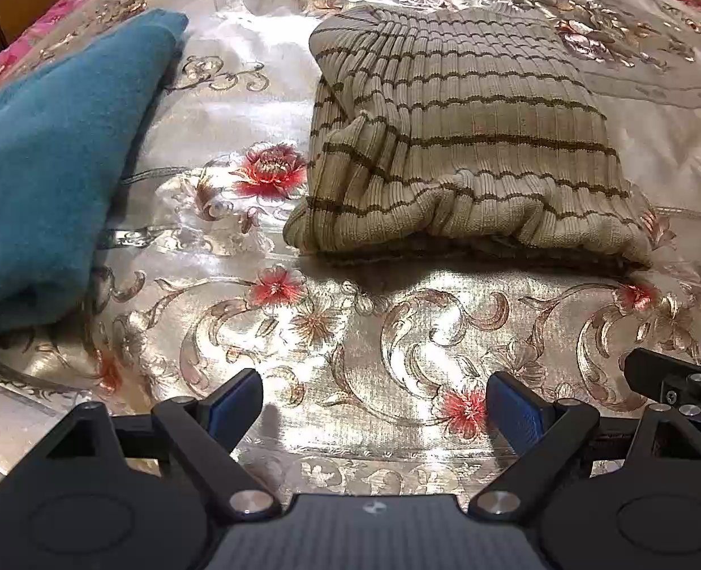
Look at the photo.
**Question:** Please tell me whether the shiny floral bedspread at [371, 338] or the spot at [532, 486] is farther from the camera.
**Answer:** the shiny floral bedspread at [371, 338]

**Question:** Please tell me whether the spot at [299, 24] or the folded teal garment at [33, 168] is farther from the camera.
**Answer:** the spot at [299, 24]

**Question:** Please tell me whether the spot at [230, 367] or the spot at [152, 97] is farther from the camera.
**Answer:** the spot at [152, 97]

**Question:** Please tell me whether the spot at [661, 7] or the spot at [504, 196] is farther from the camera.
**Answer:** the spot at [661, 7]

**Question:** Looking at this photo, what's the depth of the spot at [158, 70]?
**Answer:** approximately 28.6 centimeters

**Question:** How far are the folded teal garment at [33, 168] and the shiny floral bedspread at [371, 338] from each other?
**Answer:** approximately 20.8 centimeters

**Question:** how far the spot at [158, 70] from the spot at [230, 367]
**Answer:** approximately 25.9 centimeters

